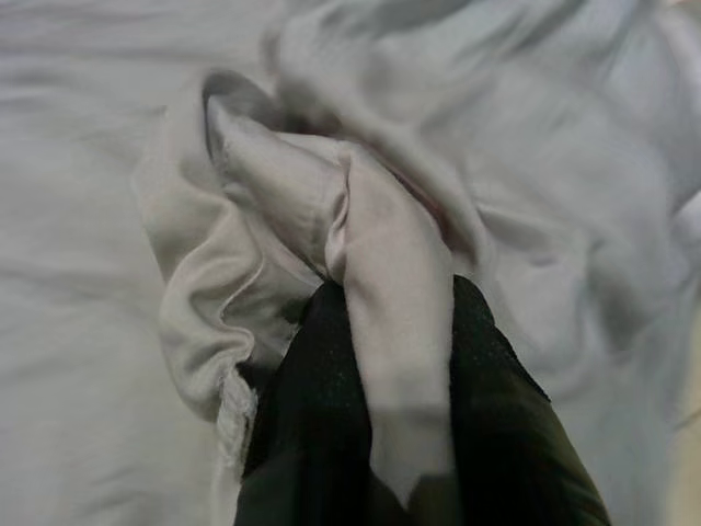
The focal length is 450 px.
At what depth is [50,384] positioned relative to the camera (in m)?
0.129

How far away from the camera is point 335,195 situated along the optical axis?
8.4 centimetres

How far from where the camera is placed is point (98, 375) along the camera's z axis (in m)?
0.124

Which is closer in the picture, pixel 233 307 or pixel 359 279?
pixel 359 279

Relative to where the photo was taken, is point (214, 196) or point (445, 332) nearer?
point (445, 332)

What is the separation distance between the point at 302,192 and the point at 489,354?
47mm

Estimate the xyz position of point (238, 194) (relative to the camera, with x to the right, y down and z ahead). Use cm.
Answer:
(-2.5, -1.5, 9.6)

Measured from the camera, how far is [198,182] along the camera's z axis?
0.318ft

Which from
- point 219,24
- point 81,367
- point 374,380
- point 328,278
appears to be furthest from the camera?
point 219,24

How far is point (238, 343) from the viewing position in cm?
8.7

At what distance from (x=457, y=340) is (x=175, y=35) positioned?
26.4 cm

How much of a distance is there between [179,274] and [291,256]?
25 millimetres

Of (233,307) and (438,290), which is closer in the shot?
(438,290)

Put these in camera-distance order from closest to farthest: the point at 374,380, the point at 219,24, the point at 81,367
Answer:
1. the point at 374,380
2. the point at 81,367
3. the point at 219,24

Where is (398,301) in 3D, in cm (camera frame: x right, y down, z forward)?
(0.6, 0.6, 6.4)

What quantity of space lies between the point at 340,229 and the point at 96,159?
0.189 meters

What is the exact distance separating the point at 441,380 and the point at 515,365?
0.038 ft

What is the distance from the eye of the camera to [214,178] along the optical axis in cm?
9.7

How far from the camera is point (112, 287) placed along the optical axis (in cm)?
13.3

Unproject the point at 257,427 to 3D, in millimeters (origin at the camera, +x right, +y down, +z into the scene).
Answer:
(-13, 22, 60)

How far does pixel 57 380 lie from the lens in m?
0.129

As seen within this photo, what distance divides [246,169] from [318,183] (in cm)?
1.8

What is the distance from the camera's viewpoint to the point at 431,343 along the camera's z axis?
60 mm
